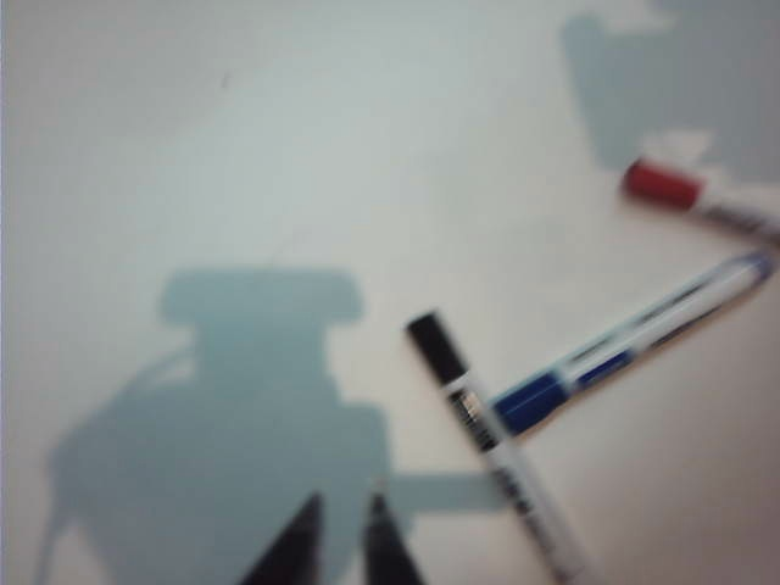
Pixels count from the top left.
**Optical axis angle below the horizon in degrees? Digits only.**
80

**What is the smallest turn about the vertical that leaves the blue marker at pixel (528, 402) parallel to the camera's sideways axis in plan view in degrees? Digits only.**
30

